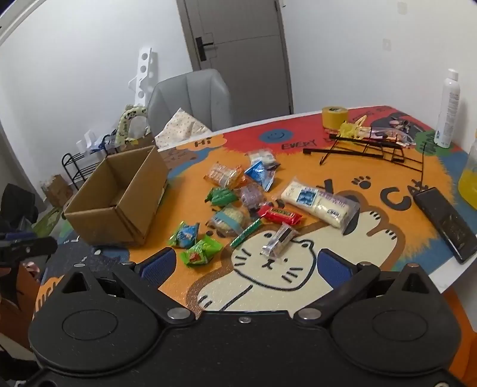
Q: Suppose a pointer is wrongly resting on the green packet @ [201, 253] instead of the red snack bar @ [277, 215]. To fix it, should it slide left or right in the picture?
A: right
Q: If a box is put right beside the red snack bar on its left-hand side in the picture, is it horizontally closer to the green packet @ [201, 253] than the red snack bar is?
A: yes
